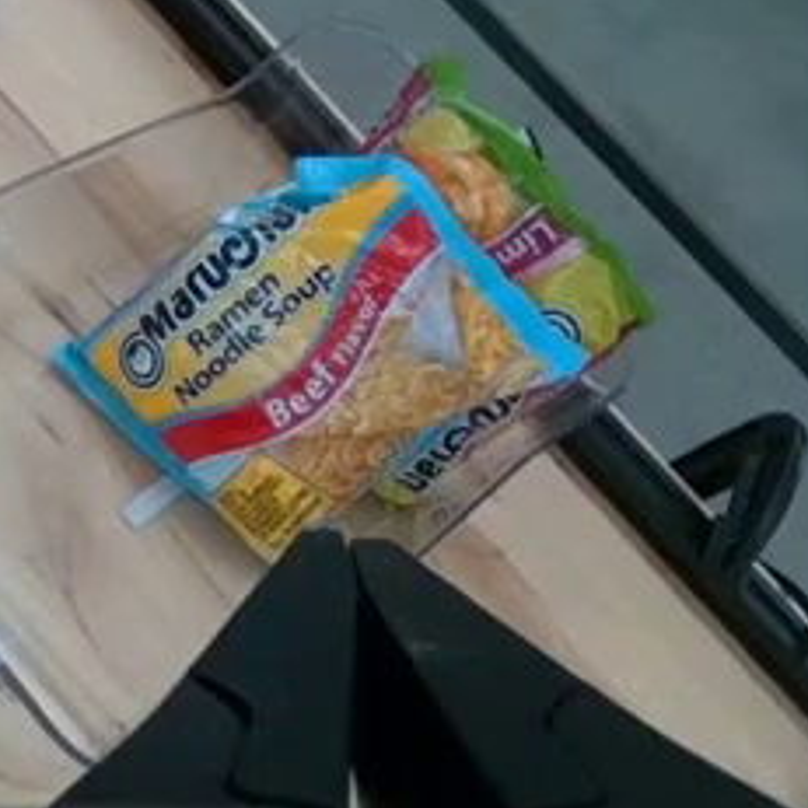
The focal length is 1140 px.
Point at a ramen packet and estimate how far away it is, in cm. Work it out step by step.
Pixel: (334, 327)
Edge pixels: (176, 478), (467, 237)
Size in pixels = √((467 - 176)² + (478 - 237)²) = 378 px
True size ≈ 12.9 cm
Distance = focal length × true size / size in pixels = 1140 × 12.9 / 378 = 38.9 cm
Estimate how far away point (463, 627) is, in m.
0.083
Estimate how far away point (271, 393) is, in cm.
37.5
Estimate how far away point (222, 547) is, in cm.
42.0
